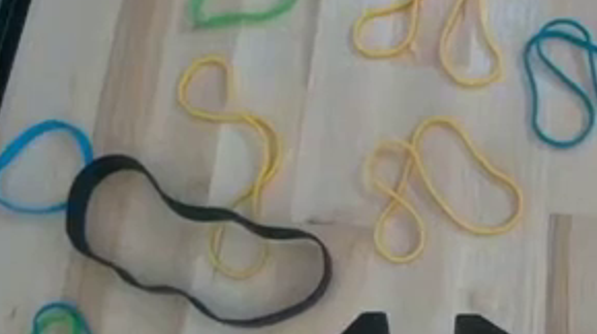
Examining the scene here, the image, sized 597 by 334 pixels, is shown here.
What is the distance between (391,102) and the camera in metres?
0.363

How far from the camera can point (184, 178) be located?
0.375m

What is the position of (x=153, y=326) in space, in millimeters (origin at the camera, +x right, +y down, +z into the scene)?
(-73, 82, 346)

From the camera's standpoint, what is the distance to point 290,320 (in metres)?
0.330

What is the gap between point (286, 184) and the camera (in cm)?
35.9

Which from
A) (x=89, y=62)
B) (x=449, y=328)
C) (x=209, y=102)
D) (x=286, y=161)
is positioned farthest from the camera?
(x=89, y=62)

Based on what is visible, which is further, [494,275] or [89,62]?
[89,62]

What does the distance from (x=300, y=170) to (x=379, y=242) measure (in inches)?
2.32

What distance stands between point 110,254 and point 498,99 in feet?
0.725

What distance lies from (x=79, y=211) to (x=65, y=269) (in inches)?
1.26

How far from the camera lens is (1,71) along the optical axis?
43.3 cm

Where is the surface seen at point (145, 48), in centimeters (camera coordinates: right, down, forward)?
(-8.8, -6.8, 41.4)

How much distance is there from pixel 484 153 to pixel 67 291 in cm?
23.0

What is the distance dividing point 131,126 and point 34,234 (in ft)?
0.260

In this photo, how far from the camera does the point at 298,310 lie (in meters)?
0.329

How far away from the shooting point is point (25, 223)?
15.24 inches

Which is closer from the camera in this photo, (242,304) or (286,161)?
(242,304)

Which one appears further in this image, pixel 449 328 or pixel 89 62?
pixel 89 62

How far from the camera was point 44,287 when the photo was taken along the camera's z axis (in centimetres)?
36.9

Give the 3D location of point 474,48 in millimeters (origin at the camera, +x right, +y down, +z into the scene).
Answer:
(95, -64, 363)

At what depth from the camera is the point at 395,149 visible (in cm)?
35.2

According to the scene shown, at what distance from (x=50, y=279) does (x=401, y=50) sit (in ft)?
0.741

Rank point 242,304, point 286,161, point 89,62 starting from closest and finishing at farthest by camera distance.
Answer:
point 242,304, point 286,161, point 89,62
